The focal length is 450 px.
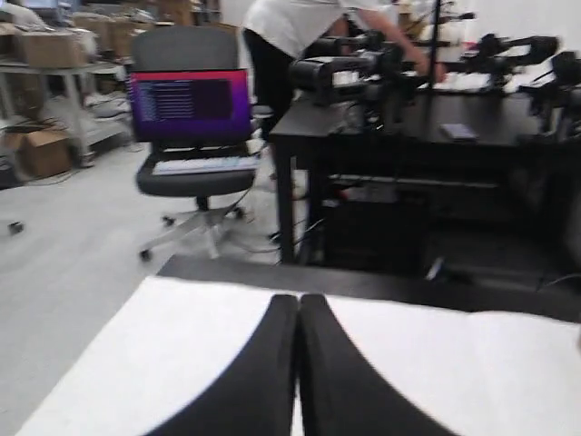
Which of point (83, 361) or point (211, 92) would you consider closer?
point (83, 361)

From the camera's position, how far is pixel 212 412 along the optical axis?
6.5cm

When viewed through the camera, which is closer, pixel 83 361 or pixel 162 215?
pixel 83 361

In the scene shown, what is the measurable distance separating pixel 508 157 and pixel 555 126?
101 millimetres

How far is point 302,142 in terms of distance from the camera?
3.461 feet

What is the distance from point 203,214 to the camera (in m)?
1.96

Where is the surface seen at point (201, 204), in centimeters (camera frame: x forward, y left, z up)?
(195.0, 39.3, -2.7)

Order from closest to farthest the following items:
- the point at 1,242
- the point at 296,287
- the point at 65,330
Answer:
the point at 296,287
the point at 65,330
the point at 1,242

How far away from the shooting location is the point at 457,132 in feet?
3.38

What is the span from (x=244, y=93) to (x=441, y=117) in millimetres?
781

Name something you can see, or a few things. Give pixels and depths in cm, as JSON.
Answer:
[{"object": "person", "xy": [300, 26], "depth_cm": 138.2}]

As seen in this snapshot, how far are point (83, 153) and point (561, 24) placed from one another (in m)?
2.68

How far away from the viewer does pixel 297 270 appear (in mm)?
605

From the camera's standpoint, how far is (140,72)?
1.65 meters

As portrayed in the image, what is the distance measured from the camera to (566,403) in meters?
0.40

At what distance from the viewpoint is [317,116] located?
1.20 m

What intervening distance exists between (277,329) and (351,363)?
0.02 m

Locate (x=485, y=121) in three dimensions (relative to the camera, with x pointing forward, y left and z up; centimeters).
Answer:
(112.3, -48.2, 19.3)
